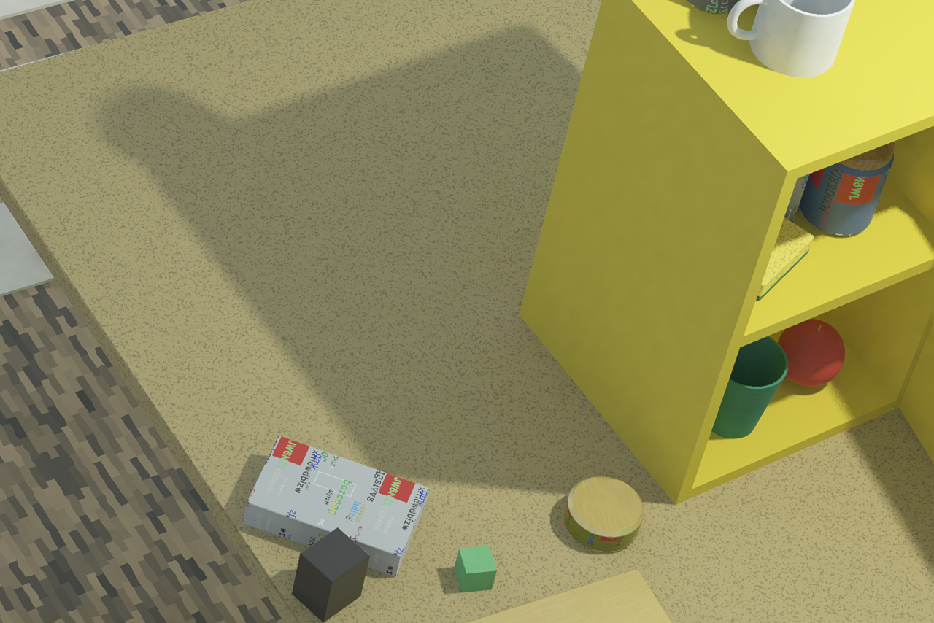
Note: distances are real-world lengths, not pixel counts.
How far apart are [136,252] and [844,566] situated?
0.885m

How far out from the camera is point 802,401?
3727 millimetres

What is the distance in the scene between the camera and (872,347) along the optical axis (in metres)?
3.757

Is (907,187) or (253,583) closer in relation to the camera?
(907,187)

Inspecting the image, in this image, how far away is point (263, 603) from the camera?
433.8 cm

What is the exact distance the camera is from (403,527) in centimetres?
348.0

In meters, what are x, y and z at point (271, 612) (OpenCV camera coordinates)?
(-0.262, 0.402, 4.330)

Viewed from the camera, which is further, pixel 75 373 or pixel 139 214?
pixel 75 373

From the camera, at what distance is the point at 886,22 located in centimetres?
340.4

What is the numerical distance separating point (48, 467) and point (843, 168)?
55.74 inches

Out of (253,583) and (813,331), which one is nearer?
(813,331)

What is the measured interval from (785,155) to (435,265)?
0.672m

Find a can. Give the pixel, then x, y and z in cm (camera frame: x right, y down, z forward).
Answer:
(603, 513), at (15.0, 22.1, 354.2)

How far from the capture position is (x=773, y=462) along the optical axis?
3681mm

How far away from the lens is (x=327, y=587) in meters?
3.384

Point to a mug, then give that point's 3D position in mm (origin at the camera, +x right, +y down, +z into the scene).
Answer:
[794, 33], at (332, -281, 3282)

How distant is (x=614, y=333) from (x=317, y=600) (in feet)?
1.537

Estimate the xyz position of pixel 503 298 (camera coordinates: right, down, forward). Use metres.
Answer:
(0.042, -0.015, 3.783)

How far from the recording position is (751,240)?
332.0cm
